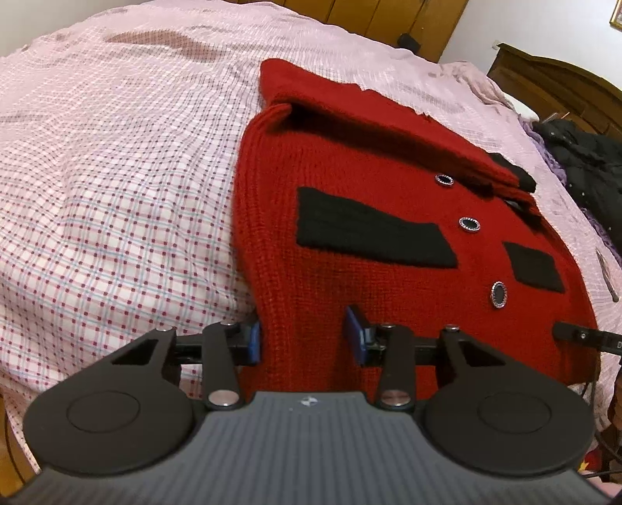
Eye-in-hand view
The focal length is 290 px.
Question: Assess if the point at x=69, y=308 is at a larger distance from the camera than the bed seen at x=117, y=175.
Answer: no

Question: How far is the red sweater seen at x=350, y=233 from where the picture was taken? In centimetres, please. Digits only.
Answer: 17

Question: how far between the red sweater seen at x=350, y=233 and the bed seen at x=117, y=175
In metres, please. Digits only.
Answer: 0.15

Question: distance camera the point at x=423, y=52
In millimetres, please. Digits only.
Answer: 2276

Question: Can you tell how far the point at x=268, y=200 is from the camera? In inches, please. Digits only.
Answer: 6

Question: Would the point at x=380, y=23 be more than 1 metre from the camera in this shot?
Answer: yes

